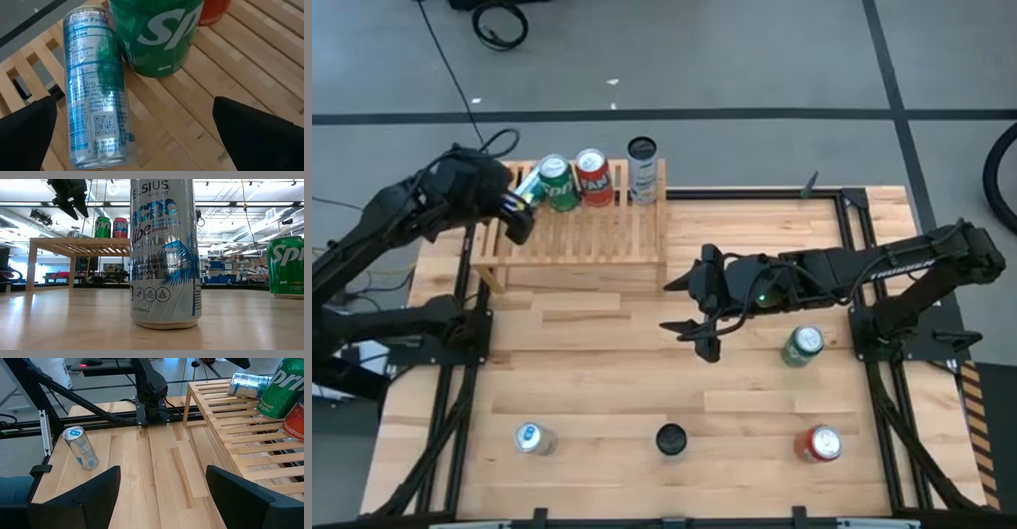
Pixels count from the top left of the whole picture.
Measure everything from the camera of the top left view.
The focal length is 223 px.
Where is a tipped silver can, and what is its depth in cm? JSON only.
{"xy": [96, 109], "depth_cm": 16.7}
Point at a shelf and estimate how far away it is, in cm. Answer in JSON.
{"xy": [255, 34], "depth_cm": 22.5}
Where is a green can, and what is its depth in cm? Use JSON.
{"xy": [162, 6], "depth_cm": 11.9}
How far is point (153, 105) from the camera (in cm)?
20.9
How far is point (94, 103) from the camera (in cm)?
16.8
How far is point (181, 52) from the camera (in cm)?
17.6
